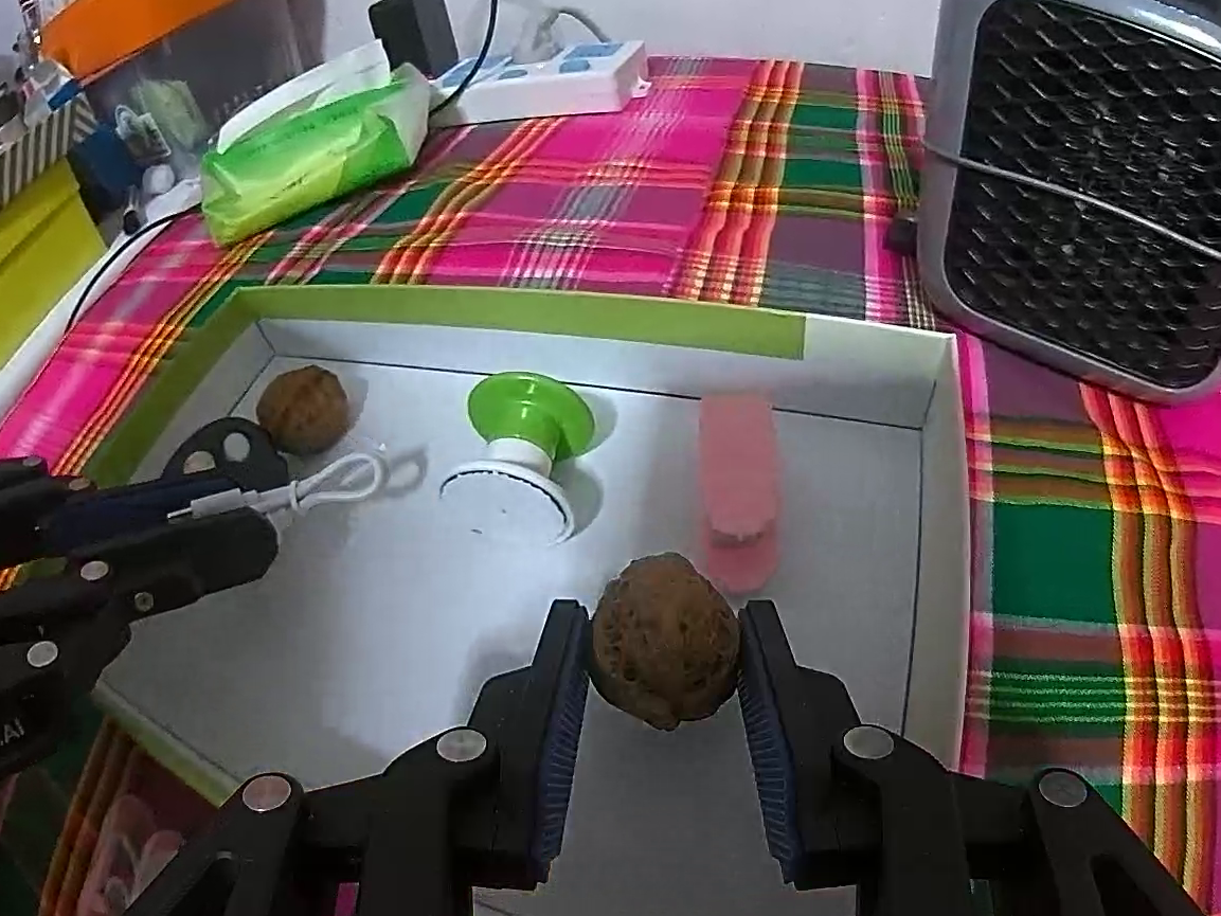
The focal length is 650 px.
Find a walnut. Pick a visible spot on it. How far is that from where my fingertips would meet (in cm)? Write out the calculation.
Where the fingertips would meet: pixel (660, 635), depth ≈ 12.9 cm
Walnut: pixel (665, 653), depth ≈ 10.1 cm
Ahead = object depth − fingertip depth = 10.1 − 12.9 = -2.8 cm
Right of the fingertips ≈ 0.1 cm
Down from the fingertips ≈ -0.5 cm
Distance = √(ahead² + right² + down²) = √((-2.8)² + 0.1² + (-0.5)²) = 2.8 cm
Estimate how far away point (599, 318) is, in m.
0.171
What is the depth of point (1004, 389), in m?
0.178
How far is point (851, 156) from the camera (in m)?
0.283
